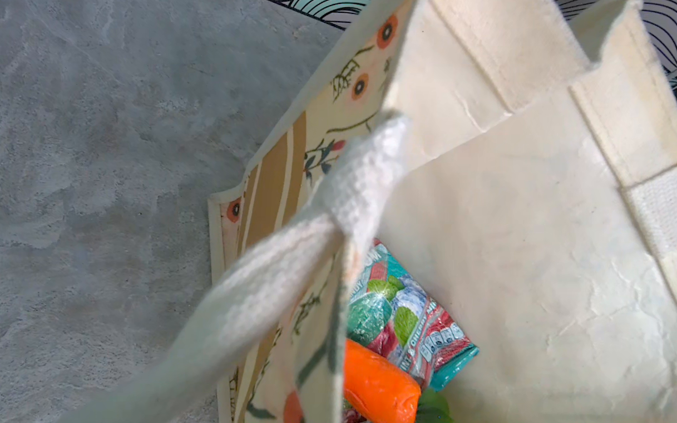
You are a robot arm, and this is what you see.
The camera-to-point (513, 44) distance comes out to 15.9 centimeters.
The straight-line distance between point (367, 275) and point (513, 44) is 17.7 centimeters.
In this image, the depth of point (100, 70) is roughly 36.3 centimeters.
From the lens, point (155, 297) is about 31.3 centimeters away.
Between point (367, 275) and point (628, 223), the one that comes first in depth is point (628, 223).
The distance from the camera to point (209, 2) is 46.0 centimeters.
